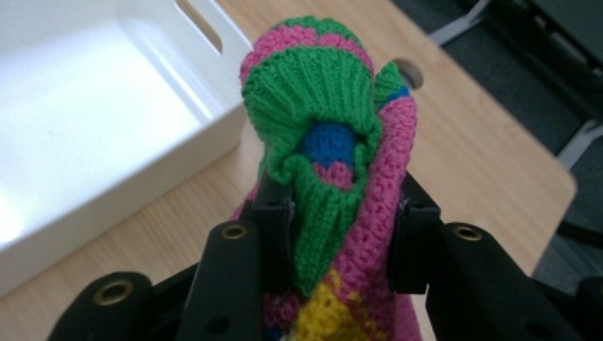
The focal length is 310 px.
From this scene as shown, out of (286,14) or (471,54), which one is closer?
(286,14)

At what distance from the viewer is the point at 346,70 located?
0.090 m

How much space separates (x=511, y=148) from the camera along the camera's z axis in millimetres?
395

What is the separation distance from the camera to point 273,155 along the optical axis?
87 millimetres

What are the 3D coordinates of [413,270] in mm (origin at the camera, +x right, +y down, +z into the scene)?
(28, 25, 77)

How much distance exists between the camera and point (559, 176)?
1.310ft

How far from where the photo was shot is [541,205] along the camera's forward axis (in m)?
0.371

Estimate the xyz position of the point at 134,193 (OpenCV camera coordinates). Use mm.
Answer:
(-112, 16, 207)

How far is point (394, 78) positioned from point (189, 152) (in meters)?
0.157

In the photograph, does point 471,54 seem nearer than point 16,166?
No

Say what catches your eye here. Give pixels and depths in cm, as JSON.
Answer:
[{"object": "bin", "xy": [177, 171], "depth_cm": 22.8}, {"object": "knit", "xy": [334, 142], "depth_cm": 8.5}]

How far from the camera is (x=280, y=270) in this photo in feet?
0.254

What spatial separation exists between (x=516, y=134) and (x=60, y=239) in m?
0.494

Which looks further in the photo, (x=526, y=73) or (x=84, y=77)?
(x=526, y=73)

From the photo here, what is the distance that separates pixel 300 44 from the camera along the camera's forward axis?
9.3 cm

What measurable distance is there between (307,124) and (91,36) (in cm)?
31.5

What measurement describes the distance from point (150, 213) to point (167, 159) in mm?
83

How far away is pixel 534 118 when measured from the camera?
140.3 centimetres
